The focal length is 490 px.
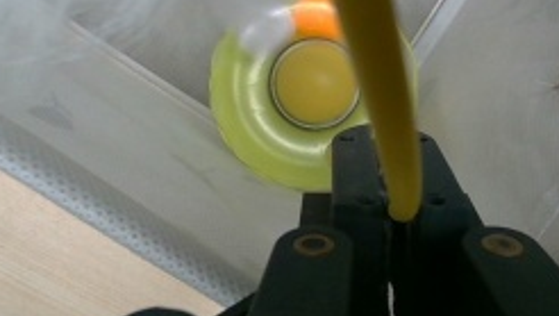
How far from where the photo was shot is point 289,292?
0.213ft

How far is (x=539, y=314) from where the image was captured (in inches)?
2.19

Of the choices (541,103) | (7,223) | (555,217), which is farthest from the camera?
(7,223)

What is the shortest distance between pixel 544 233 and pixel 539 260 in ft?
0.16

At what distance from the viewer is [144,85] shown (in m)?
0.27

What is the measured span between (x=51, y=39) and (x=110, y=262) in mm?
124

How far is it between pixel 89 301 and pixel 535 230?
25.4 centimetres

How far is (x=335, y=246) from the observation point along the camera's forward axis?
7.5 cm

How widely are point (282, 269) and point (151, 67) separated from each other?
0.713ft

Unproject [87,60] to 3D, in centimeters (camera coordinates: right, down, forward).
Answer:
(-9.8, -5.1, 26.5)

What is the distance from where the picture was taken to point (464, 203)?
3.13 inches

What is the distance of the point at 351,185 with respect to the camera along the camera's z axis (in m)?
0.09

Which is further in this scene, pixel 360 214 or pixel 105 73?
pixel 105 73

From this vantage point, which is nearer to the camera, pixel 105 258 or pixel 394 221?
pixel 394 221

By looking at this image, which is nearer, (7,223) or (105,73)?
(105,73)

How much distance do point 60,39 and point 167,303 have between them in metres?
0.15

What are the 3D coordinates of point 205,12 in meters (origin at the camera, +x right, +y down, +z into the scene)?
(-0.038, -0.077, 0.262)

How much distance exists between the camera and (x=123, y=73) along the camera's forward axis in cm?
26.6

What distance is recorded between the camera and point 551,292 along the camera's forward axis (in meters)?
0.06

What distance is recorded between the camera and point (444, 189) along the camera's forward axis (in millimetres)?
84

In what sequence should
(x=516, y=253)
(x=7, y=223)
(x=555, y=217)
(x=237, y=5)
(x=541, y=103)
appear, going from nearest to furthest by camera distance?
(x=516, y=253) → (x=555, y=217) → (x=541, y=103) → (x=237, y=5) → (x=7, y=223)

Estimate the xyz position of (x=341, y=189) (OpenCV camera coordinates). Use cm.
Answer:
(1.1, 0.6, 8.9)

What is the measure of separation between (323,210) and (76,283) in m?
0.24
